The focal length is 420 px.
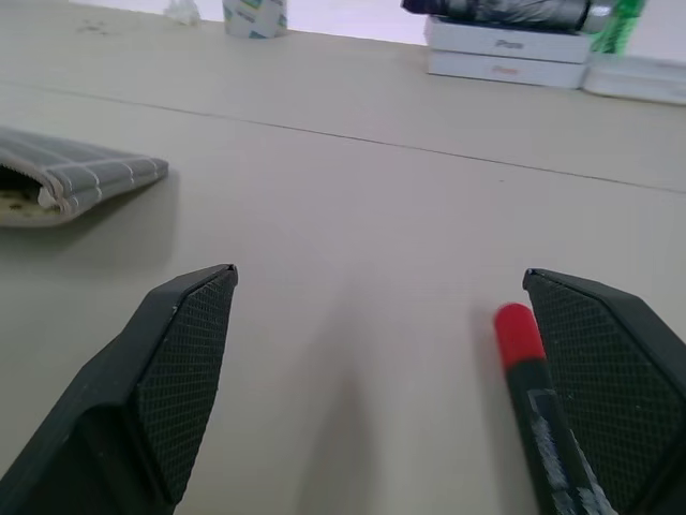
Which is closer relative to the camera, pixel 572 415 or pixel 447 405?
pixel 572 415

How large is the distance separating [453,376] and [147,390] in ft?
0.379

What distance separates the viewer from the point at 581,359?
7.8 centimetres

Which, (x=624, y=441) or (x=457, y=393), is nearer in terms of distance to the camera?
(x=624, y=441)

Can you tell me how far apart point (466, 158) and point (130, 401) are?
28.8 centimetres

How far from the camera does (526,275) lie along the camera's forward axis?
102 millimetres

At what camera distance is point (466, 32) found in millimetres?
468

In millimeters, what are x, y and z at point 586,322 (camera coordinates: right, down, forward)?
(45, 12, 76)

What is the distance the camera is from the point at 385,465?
0.401ft

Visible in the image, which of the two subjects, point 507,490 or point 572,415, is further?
point 507,490

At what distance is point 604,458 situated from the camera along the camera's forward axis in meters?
0.069

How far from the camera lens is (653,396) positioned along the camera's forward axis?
6.1 centimetres

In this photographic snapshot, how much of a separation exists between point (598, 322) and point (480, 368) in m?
0.086

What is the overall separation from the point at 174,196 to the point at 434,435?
17.3 cm

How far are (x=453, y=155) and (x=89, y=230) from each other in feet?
0.772

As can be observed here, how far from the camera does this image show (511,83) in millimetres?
487

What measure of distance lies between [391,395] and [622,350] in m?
0.085

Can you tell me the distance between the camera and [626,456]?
0.212 ft

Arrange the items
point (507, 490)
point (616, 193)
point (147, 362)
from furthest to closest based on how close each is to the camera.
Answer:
point (616, 193) > point (507, 490) > point (147, 362)

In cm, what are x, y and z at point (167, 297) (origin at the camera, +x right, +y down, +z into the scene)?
(-3.0, 0.7, 7.4)

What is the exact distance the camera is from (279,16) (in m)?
0.590

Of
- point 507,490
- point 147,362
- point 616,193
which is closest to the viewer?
point 147,362

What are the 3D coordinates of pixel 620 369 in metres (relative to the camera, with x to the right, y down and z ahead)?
(0.045, 0.018, 0.067)
